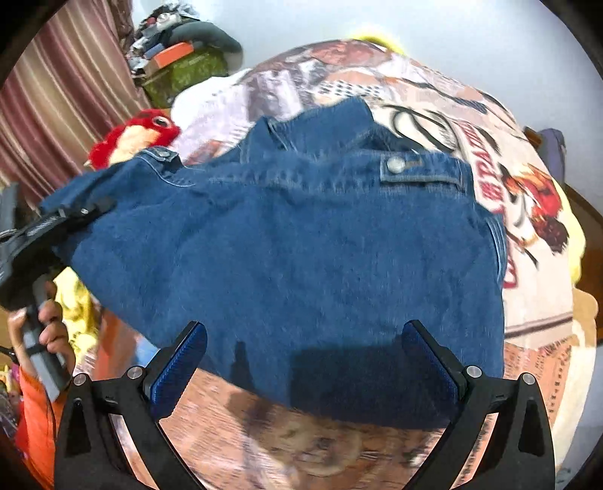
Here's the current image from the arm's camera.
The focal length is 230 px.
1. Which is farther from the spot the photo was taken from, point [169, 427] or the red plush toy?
red plush toy
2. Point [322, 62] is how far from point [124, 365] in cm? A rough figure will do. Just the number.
68
